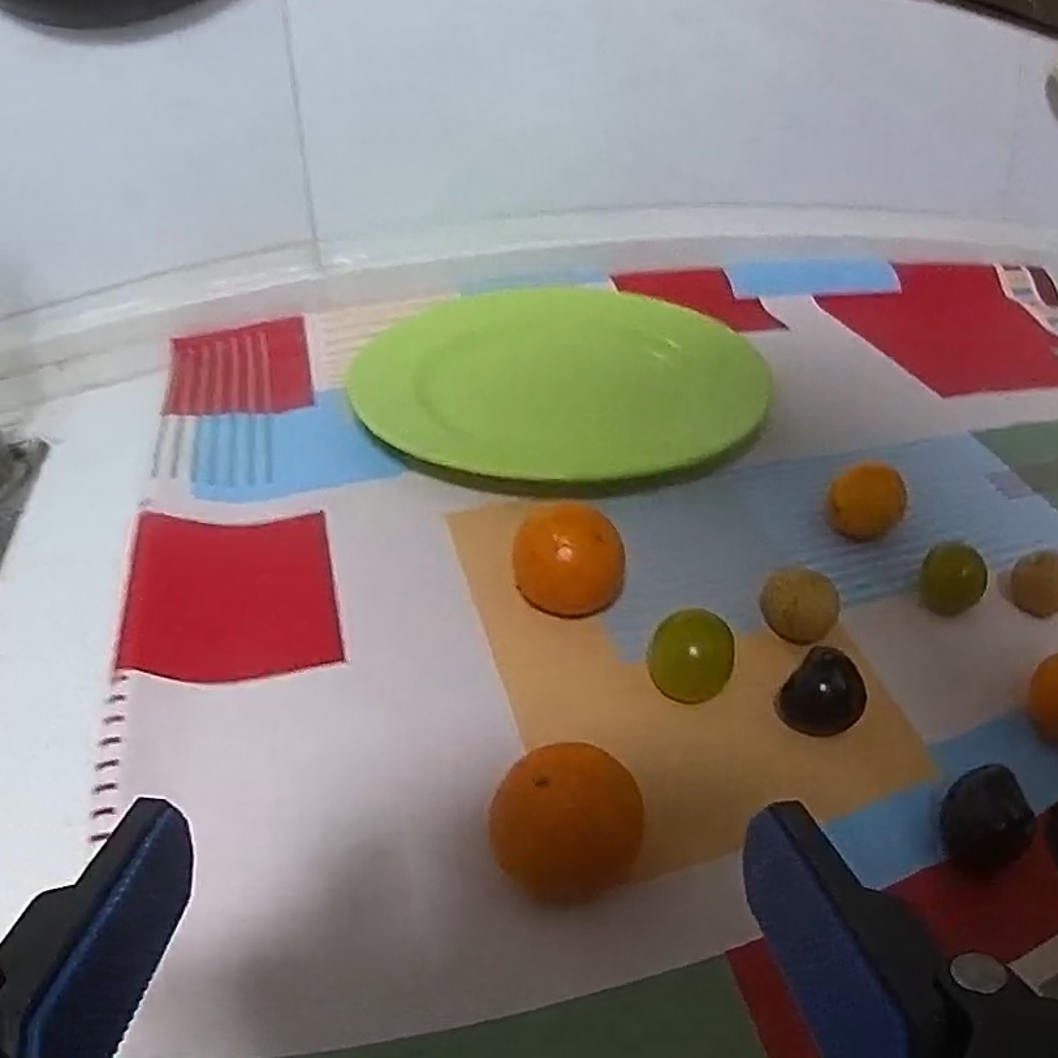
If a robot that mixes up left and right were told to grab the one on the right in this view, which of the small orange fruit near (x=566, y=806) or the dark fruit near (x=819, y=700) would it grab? the small orange fruit
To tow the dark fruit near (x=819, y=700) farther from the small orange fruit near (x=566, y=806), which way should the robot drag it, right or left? right
